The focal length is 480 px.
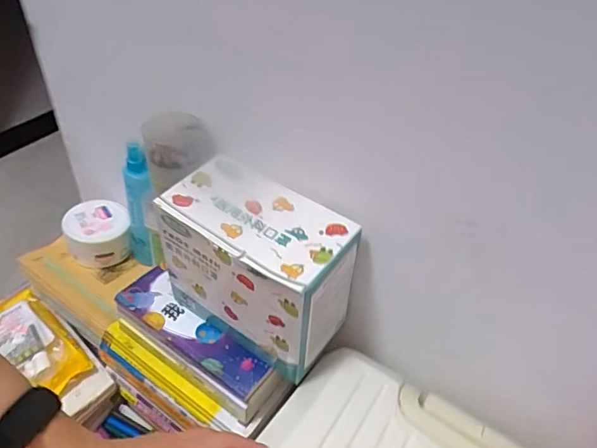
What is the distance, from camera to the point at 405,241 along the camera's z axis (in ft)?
1.47

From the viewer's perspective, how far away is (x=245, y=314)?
48.2 cm

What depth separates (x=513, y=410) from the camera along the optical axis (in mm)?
466

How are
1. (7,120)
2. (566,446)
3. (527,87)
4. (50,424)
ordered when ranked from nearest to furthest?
(527,87) → (50,424) → (566,446) → (7,120)

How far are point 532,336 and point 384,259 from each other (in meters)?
0.15

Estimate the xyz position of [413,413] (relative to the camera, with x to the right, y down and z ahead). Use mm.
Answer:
(114, 188, 471)

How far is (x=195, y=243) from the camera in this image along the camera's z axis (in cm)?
47.0

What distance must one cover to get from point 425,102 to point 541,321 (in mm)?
256

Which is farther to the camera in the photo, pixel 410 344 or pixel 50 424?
pixel 410 344

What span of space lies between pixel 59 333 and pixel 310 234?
46.1 centimetres

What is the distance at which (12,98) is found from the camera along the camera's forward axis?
1.86 m

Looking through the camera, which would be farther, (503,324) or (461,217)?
(503,324)

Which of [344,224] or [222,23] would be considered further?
[344,224]

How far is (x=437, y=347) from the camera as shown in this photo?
495 mm

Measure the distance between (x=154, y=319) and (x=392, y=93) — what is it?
15.67 inches

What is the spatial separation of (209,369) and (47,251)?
1.286 ft

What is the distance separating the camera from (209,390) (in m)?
0.56

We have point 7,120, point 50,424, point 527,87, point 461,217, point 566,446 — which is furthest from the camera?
point 7,120

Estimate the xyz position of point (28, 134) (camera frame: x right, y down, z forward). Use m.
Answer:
(-1.084, -0.359, 1.907)

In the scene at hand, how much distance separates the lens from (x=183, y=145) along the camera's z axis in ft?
1.72

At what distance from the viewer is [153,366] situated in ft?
1.94

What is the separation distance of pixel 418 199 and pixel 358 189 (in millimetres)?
58

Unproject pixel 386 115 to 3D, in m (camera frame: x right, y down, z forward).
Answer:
(0.061, -0.075, 0.327)
